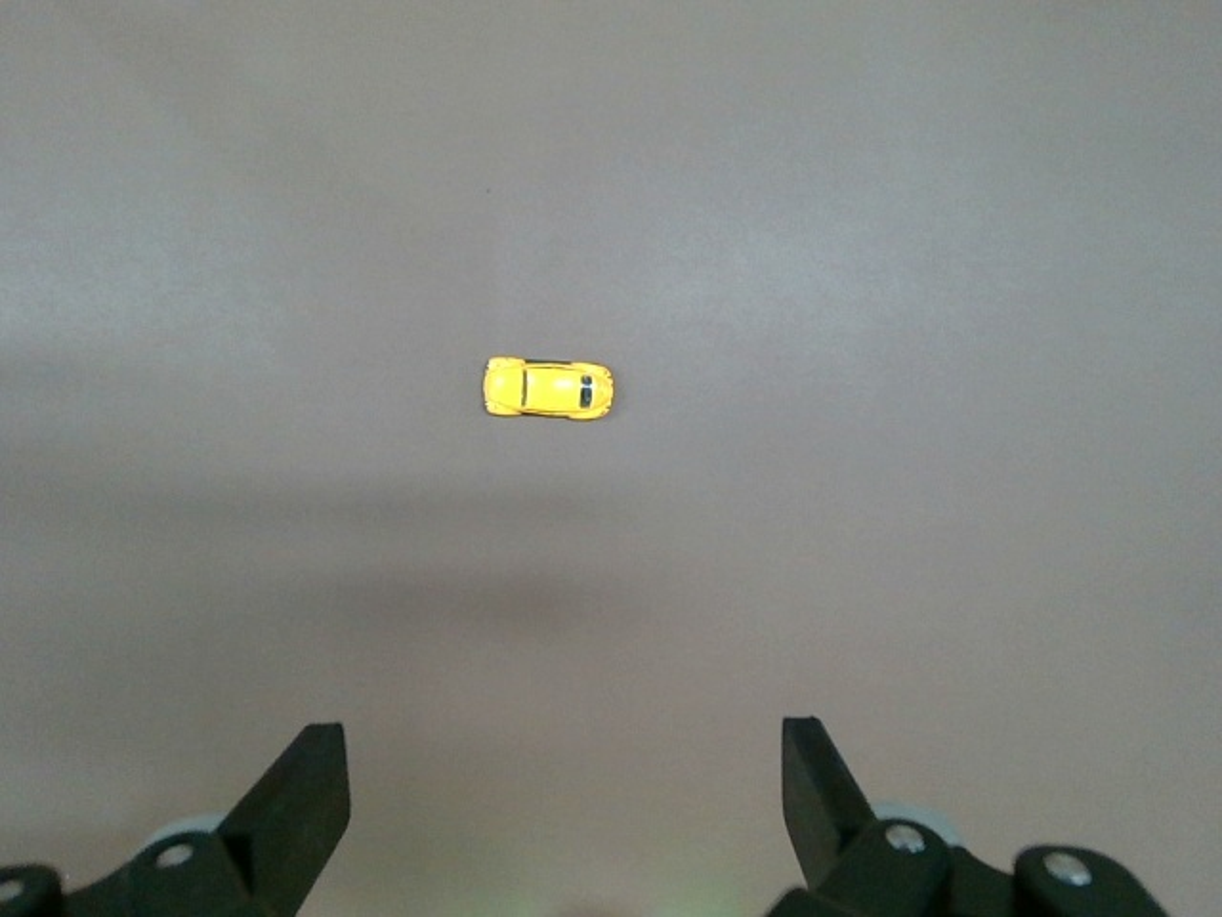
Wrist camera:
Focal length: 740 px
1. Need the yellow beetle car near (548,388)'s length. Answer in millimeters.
106mm
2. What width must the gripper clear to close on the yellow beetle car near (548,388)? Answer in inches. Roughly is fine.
2in
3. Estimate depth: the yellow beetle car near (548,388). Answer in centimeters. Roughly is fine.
59cm
